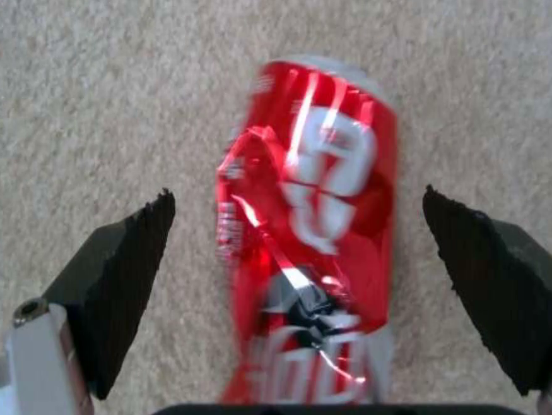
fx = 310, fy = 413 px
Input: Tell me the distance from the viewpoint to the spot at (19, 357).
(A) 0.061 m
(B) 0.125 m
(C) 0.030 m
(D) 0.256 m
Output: A
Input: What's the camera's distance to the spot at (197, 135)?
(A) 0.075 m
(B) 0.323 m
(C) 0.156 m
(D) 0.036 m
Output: C
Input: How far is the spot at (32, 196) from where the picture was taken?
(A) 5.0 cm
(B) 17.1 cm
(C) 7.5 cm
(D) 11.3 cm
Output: B
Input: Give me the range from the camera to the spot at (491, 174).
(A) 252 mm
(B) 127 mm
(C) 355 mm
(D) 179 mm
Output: B
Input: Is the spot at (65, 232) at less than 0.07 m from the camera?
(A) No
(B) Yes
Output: A
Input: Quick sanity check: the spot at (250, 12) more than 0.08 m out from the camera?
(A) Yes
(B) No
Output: A
